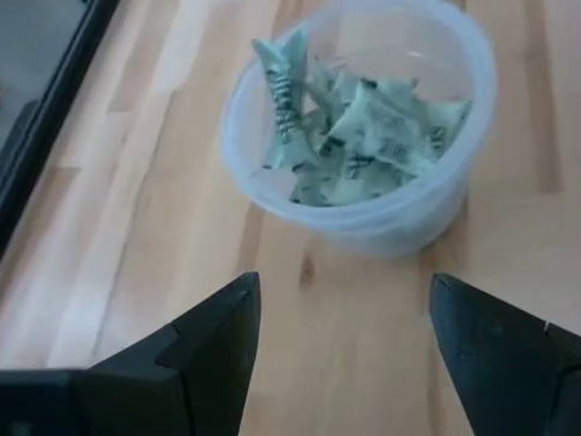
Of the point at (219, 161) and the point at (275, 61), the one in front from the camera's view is the point at (275, 61).
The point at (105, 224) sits 0.30 meters from the camera.
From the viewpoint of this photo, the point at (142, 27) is 0.40 meters away.
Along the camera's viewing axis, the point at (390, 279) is 0.20 meters out.
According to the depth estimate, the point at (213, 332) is 0.07 meters from the camera.
